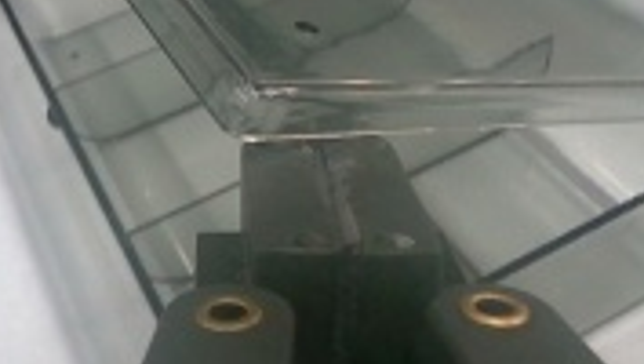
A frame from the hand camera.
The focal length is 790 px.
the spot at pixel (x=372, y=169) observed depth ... 10 cm
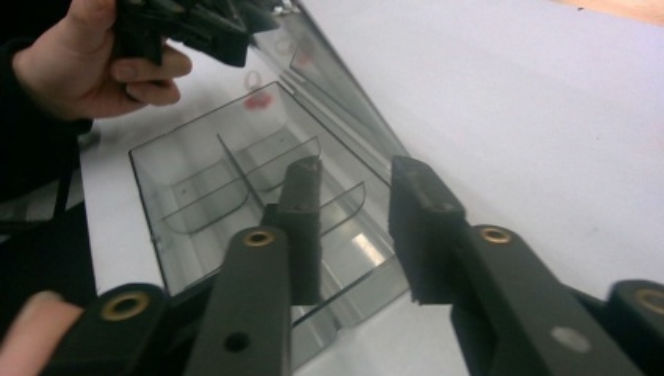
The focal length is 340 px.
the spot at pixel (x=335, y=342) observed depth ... 17 cm
